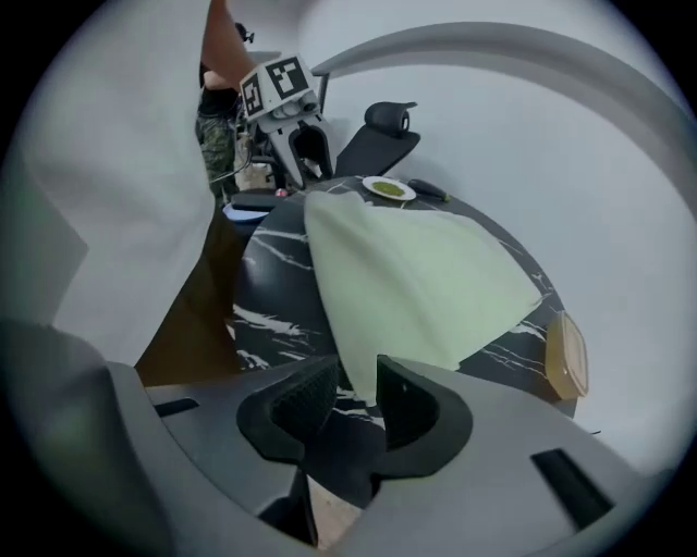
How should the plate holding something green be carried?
Level
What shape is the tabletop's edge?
Curved and rounded
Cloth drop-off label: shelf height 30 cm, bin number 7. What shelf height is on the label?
The label gives a shelf height of 30 cm.
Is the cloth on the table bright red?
No, it's pale green.
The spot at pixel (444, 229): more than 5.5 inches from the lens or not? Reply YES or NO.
YES.
